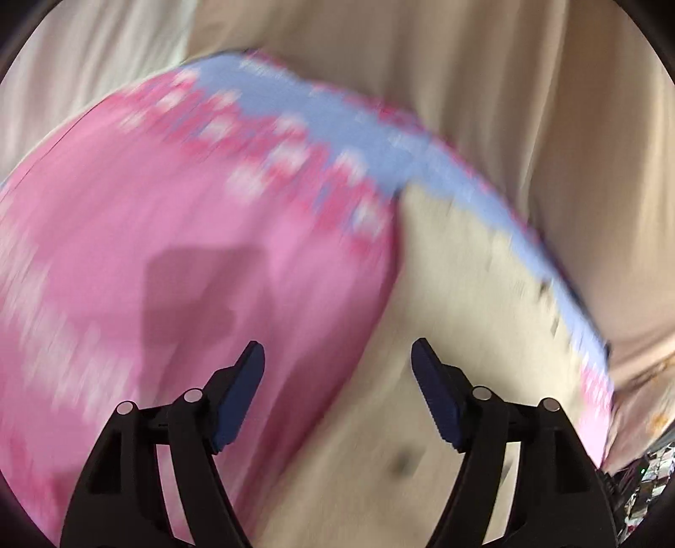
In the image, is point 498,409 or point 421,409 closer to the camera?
point 498,409

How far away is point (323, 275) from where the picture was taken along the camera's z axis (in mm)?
205

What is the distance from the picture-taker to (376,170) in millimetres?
288

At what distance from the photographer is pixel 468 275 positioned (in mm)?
239

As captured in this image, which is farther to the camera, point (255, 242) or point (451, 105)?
point (451, 105)

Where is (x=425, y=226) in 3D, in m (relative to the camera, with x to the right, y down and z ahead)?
(0.084, -0.048, 0.242)

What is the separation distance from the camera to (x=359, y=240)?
0.767 feet

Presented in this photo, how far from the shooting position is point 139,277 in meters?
0.142

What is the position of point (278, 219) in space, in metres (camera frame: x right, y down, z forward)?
(-0.050, -0.046, 0.207)

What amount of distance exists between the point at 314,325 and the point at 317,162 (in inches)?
6.64

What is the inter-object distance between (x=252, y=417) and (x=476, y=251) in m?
0.272

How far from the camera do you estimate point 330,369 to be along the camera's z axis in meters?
0.174

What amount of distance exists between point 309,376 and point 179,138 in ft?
0.814

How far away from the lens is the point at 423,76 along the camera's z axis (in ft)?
1.026

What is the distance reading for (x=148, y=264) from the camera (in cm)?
14.8

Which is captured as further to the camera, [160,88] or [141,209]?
[160,88]

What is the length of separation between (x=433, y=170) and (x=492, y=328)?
0.817 feet

